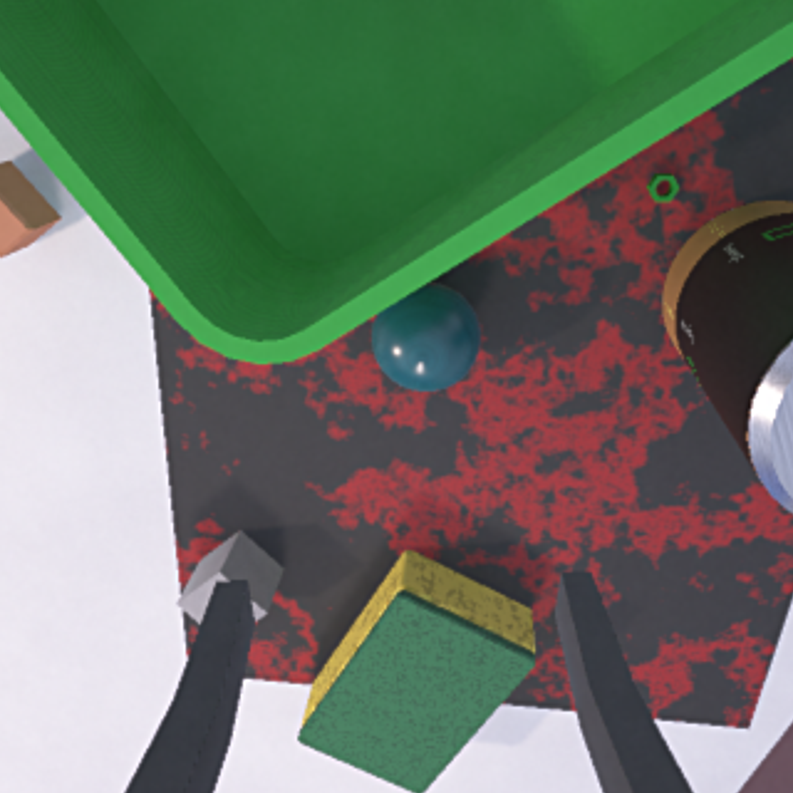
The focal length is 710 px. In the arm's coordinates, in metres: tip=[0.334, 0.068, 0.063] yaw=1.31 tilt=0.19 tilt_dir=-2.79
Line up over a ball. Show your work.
Ball: pixel (427, 338)
Where the gripper would land: (440, 358)
Error right in the image ≈ -0.004 m
Error up in the image ≈ 0.007 m
Image right, in the arm's axes = (cos(yaw), sin(yaw)) = (cos(1.31), sin(1.31)) = (0.258, 0.966)
Image up, in the arm's axes = (-sin(yaw), cos(yaw)) = (-0.966, 0.258)
Move = error right × image right + error up × image up = -0.004 × (0.258, 0.966) + 0.007 × (-0.966, 0.258) = (-0.008, -0.002) m
Target = tip + move = (0.334, 0.068) + (-0.008, -0.002) = (0.326, 0.066) m
Distance to move = √((-0.008)² + (-0.002)²) = 0.008 m
Lined up already (within 0.02 m)? 0.008 < 0.02, so yes
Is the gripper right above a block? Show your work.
Block: pixel (234, 563)
Where the gripper would land: (440, 358)
Error right in the image ≈ -0.096 m
Error up in the image ≈ -0.119 m
Image right, in the arm's axes = (cos(yaw), sin(yaw)) = (cos(1.31), sin(1.31)) = (0.258, 0.966)
Image up, in the arm's axes = (-sin(yaw), cos(yaw)) = (-0.966, 0.258)
Move = error right × image right + error up × image up = -0.096 × (0.258, 0.966) + (-0.119) × (-0.966, 0.258) = (0.090, -0.123) m
Target = tip + move = (0.334, 0.068) + (0.090, -0.123) = (0.424, -0.055) m
Distance to move = √(0.090² + (-0.123)²) = 0.152 m
Lined up (within 0.02 m)? 0.152 ≥ 0.02, so no
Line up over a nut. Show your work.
Nut: pixel (655, 182)
Where the gripper would land: (440, 358)
Error right in the image ≈ 0.077 m
Error up in the image ≈ 0.059 m
Image right, in the arm's axes = (cos(yaw), sin(yaw)) = (cos(1.31), sin(1.31)) = (0.258, 0.966)
Image up, in the arm's axes = (-sin(yaw), cos(yaw)) = (-0.966, 0.258)
Move = error right × image right + error up × image up = 0.077 × (0.258, 0.966) + 0.059 × (-0.966, 0.258) = (-0.037, 0.090) m
Target = tip + move = (0.334, 0.068) + (-0.037, 0.090) = (0.297, 0.158) m
Distance to move = √((-0.037)² + 0.090²) = 0.097 m
Lined up already (within 0.02 m)? 0.097 ≥ 0.02, so no
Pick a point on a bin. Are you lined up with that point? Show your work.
Bin: pixel (407, 35)
Where the gripper would land: (440, 358)
Error right in the image ≈ -0.015 m
Error up in the image ≈ 0.108 m
Image right, in the arm's axes = (cos(yaw), sin(yaw)) = (cos(1.31), sin(1.31)) = (0.258, 0.966)
Image up, in the arm's axes = (-sin(yaw), cos(yaw)) = (-0.966, 0.258)
Move = error right × image right + error up × image up = -0.015 × (0.258, 0.966) + 0.108 × (-0.966, 0.258) = (-0.108, 0.013) m
Target = tip + move = (0.334, 0.068) + (-0.108, 0.013) = (0.226, 0.081) m
Distance to move = √((-0.108)² + 0.013²) = 0.109 m
Lined up (within 0.02 m)? 0.109 ≥ 0.02, so no
